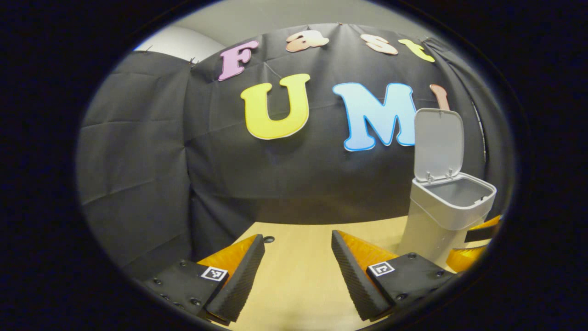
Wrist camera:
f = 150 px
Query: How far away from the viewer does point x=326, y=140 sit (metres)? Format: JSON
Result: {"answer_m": 0.556}
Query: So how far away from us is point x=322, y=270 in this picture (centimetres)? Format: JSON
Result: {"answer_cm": 35.1}
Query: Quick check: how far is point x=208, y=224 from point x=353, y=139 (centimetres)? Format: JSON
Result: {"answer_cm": 97.1}
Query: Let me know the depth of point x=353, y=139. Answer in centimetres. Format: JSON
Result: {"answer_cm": 52.5}
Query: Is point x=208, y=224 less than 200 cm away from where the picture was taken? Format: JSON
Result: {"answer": true}
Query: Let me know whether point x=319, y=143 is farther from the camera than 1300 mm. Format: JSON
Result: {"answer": false}
